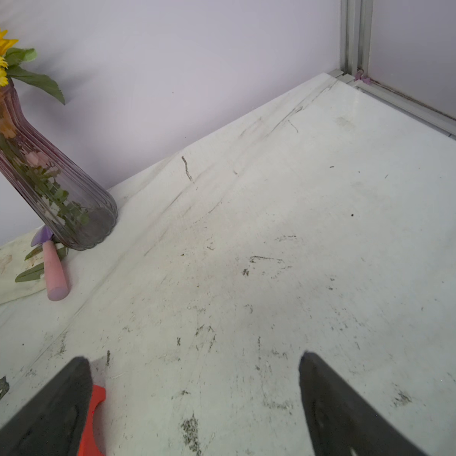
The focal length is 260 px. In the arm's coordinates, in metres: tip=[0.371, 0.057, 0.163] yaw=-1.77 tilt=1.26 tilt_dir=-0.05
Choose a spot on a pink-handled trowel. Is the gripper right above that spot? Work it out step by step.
Pink-handled trowel: at (55, 271)
Where the gripper would land: (271, 424)
Gap right in the picture ≈ -0.261 m
Gap up in the picture ≈ 0.175 m
Picture right, in the arm's axes = (cos(yaw), sin(yaw)) = (cos(-1.77), sin(-1.77)) = (-0.198, -0.980)
Picture up, in the arm's axes = (-sin(yaw), cos(yaw)) = (0.980, -0.198)
Move = gap right × picture right + gap up × picture up = -0.261 × (-0.198, -0.980) + 0.175 × (0.980, -0.198) = (0.223, 0.221) m
Target = tip + move = (0.371, 0.057) + (0.223, 0.221) = (0.594, 0.278) m
Distance to move = √(0.223² + 0.221²) = 0.314 m
Lined up (within 0.02 m)? 0.314 ≥ 0.02, so no
